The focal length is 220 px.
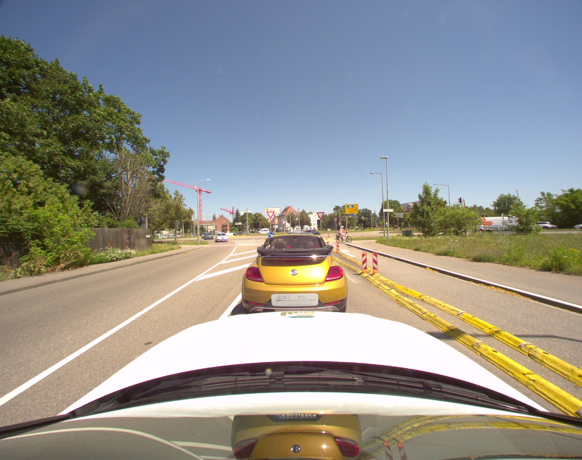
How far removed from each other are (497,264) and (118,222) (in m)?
21.9

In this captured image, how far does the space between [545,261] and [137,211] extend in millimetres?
21660

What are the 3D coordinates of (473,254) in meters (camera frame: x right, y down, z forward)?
(7.13, 1.03, 8.72)

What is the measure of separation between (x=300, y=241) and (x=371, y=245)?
1499 centimetres

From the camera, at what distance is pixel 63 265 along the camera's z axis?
956 centimetres

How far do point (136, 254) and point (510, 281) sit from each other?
19453 mm

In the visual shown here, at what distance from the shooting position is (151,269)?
10.1m

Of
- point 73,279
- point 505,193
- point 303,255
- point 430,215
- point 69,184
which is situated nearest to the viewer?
point 303,255

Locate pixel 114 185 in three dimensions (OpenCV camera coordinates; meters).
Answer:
(-13.67, -3.23, 16.50)

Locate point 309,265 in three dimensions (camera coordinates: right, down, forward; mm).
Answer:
(239, 585, 3517)

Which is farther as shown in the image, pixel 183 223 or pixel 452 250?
pixel 183 223

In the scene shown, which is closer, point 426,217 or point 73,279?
point 73,279

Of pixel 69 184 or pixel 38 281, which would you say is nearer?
pixel 38 281

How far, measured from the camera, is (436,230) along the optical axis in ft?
76.7

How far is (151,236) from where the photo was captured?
19.0 m

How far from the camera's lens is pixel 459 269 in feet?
23.9

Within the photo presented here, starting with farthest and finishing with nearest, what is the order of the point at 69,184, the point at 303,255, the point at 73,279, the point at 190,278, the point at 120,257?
the point at 69,184
the point at 120,257
the point at 73,279
the point at 190,278
the point at 303,255

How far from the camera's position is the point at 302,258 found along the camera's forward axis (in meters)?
3.60

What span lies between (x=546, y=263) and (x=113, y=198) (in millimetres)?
25643

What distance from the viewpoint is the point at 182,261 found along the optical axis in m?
12.6

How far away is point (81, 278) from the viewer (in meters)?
8.55

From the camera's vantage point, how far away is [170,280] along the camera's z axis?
7.19 m

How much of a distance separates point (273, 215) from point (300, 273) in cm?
1801
